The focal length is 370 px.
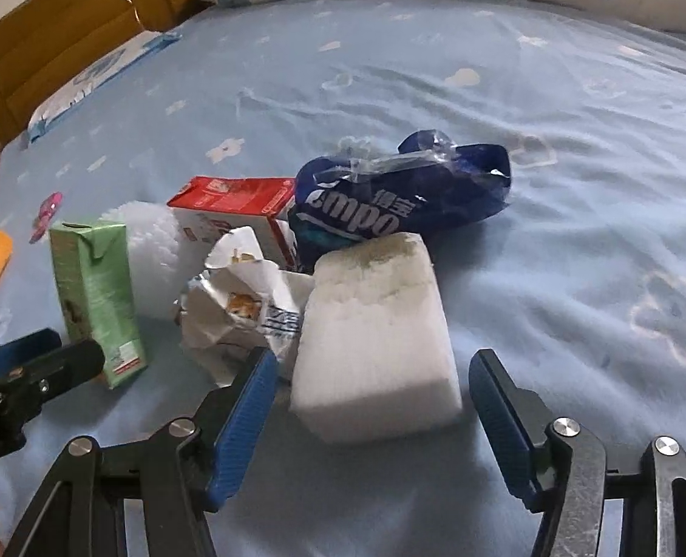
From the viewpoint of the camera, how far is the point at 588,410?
0.322 ft

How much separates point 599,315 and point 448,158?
0.092 metres

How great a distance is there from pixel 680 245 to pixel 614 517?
12.7cm

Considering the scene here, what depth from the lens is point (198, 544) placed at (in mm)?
47

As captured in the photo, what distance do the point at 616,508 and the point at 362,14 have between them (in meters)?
0.727

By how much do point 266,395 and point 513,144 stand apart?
0.716ft

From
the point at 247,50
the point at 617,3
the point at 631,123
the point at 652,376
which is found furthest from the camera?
the point at 247,50

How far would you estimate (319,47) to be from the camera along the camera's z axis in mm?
470

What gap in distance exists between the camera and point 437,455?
0.107 metres

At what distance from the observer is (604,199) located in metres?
0.160

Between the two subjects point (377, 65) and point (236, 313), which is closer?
point (236, 313)

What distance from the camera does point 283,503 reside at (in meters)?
0.111

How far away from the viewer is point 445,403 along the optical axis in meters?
0.100

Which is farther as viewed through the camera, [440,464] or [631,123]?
[631,123]

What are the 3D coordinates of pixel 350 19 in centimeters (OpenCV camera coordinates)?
(0.6, -45.8, 55.0)

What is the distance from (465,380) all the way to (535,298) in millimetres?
45

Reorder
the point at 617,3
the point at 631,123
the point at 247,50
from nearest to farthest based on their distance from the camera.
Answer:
1. the point at 631,123
2. the point at 617,3
3. the point at 247,50

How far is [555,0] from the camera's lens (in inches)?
17.18

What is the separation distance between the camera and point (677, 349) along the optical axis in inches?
3.76

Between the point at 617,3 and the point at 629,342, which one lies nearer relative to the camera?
the point at 629,342

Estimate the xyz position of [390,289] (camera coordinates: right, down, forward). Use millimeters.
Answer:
(16, 4, 126)

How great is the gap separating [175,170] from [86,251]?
0.702 feet

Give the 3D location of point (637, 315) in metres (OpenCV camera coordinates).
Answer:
(0.112, 0.016, 0.110)
